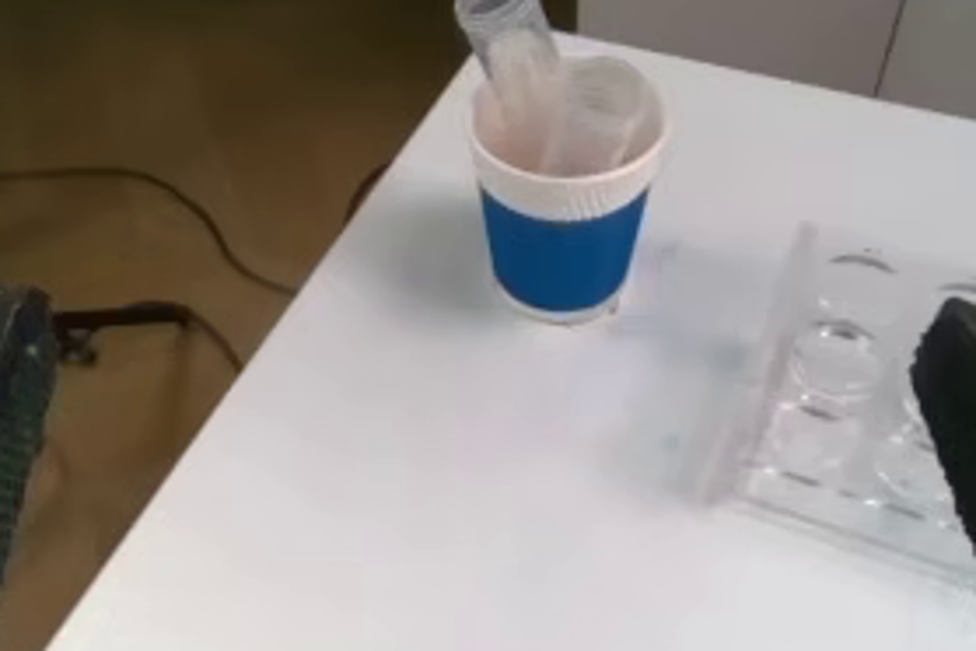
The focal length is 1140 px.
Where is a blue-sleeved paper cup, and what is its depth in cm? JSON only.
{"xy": [557, 218], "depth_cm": 43.0}
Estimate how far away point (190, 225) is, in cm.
166.2
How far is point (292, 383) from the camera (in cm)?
48.5
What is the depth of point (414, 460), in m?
0.455
